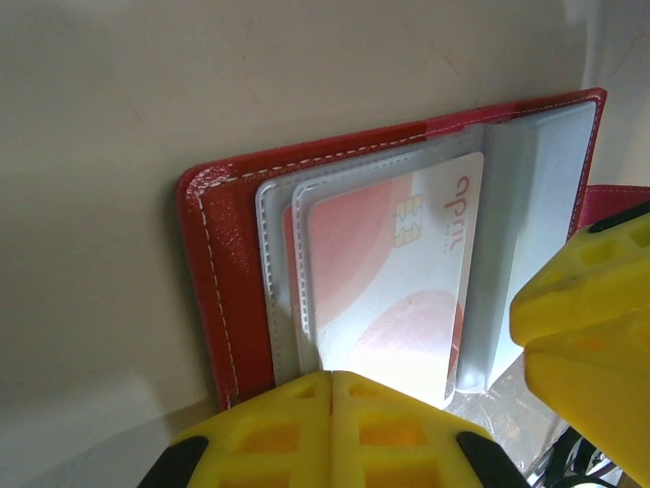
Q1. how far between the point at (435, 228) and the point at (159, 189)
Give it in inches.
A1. 2.6 in

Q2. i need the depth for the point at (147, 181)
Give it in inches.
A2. 2.4 in

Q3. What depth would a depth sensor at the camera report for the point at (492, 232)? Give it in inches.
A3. 4.6 in

